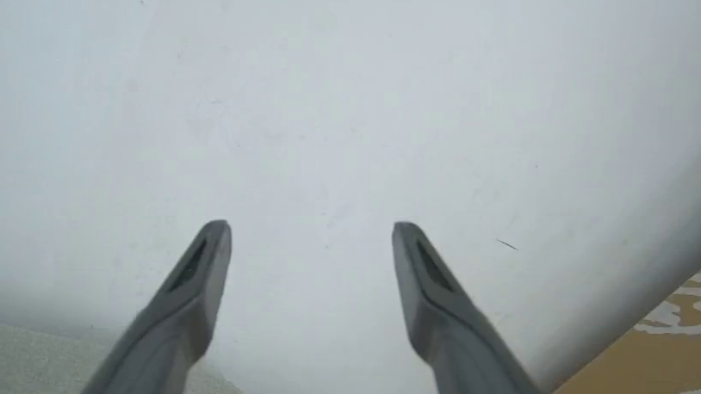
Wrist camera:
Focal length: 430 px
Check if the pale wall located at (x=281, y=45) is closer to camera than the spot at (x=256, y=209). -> yes
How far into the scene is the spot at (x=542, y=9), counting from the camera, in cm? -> 38.8 cm
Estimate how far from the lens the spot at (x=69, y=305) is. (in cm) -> 45.1 cm
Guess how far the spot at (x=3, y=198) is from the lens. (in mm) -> 367 mm
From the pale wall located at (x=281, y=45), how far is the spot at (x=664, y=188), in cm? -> 50.5 cm
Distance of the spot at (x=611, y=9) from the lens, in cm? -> 40.4 cm
